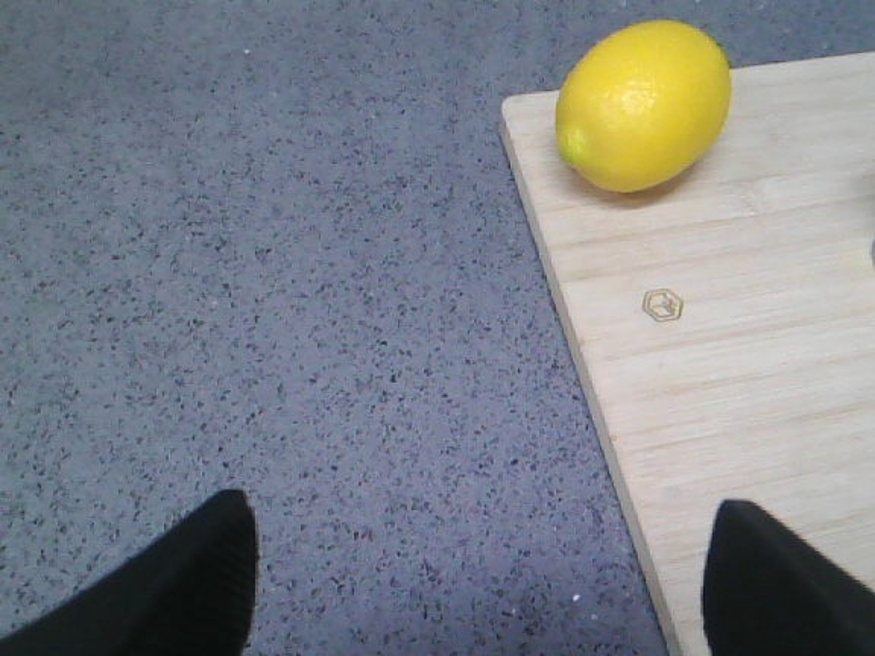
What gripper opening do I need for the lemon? That'd be about 77 mm.
